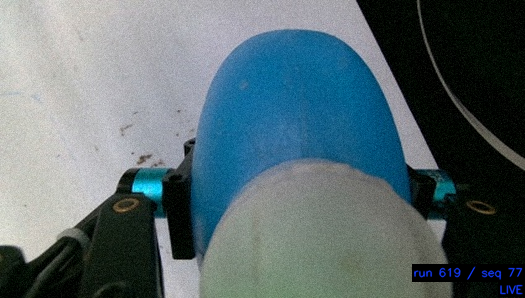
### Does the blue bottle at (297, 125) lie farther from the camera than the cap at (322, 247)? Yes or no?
Yes

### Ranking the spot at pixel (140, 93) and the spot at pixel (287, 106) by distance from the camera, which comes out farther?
The spot at pixel (140, 93)

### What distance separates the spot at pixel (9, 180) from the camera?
Around 262 millimetres

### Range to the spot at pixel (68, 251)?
Around 73 millimetres

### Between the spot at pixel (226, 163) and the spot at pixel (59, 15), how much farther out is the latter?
Around 165 millimetres

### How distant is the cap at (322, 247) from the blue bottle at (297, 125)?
Around 39 millimetres

